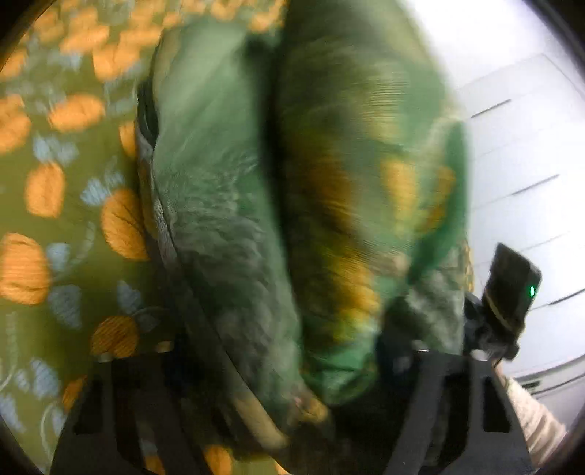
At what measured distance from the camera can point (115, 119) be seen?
0.251 feet

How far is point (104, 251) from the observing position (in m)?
0.07

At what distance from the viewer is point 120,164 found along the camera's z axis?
0.258ft

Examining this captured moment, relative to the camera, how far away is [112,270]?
69mm
